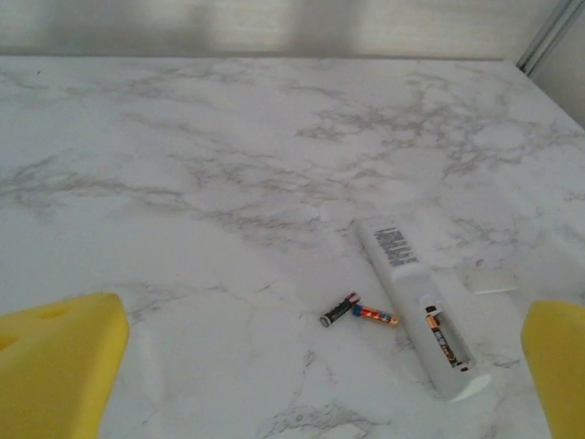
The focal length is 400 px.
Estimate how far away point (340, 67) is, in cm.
62.8
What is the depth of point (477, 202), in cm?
50.2
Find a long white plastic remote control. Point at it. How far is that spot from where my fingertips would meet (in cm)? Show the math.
Where the fingertips would meet: pixel (325, 318), depth ≈ 9.5 cm
Long white plastic remote control: pixel (447, 358), depth ≈ 33.0 cm
Ahead = object depth - fingertip depth = 33.0 - 9.5 = 23.5 cm
Right of the fingertips ≈ 10.5 cm
Down from the fingertips ≈ 10.8 cm
Distance = sqrt(ahead^2 + right^2 + down^2) = sqrt(23.5^2 + 10.5^2 + 10.8^2) = 27.9 cm
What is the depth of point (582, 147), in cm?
66.8
